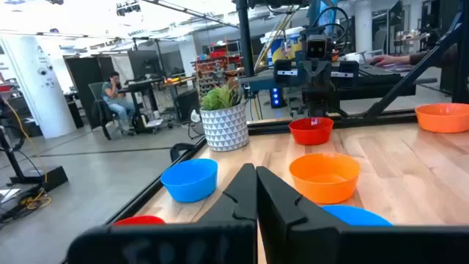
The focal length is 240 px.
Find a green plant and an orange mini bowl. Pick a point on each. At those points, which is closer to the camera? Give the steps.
Green plant: at (222, 98), depth ≈ 62.4 cm
Orange mini bowl: at (325, 171), depth ≈ 40.0 cm
Comparison: 40.0 < 62.4
Closer: orange mini bowl
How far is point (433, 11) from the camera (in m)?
3.52
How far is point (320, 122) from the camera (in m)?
0.59
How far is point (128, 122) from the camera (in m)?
4.29
